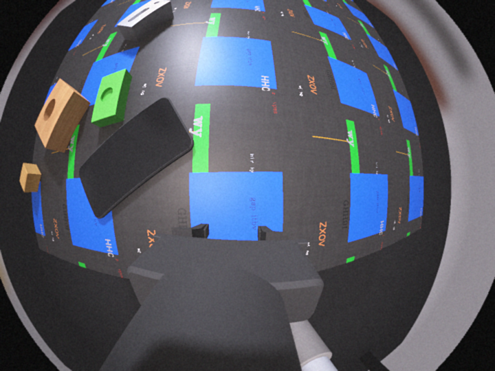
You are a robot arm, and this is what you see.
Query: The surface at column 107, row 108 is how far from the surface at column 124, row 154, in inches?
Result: roughly 2.6 in
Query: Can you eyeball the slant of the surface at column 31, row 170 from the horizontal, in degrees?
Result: roughly 90°
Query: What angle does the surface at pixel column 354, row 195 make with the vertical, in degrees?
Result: roughly 90°
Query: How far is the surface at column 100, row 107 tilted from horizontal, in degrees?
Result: roughly 0°
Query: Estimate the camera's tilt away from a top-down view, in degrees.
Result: roughly 9°
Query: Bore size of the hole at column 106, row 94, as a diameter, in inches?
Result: roughly 0.8 in
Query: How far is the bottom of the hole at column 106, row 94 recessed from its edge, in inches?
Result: roughly 0.2 in
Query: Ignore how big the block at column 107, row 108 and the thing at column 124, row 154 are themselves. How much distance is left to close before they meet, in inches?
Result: roughly 0.4 in
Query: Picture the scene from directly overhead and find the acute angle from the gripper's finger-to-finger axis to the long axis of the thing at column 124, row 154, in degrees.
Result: roughly 34°
